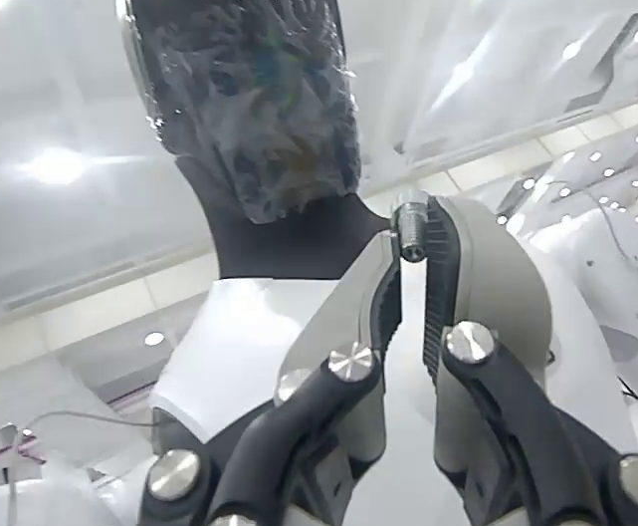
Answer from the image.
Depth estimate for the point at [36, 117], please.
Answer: Approximately 135.1 inches.
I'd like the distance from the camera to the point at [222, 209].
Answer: Looks like 14.7 inches.
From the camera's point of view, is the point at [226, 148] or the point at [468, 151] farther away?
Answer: The point at [468, 151] is deeper.
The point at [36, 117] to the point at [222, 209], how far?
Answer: Just about 145.4 inches.
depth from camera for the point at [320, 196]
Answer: Somewhere near 14.0 inches.
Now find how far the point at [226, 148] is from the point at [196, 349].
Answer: approx 5.4 inches
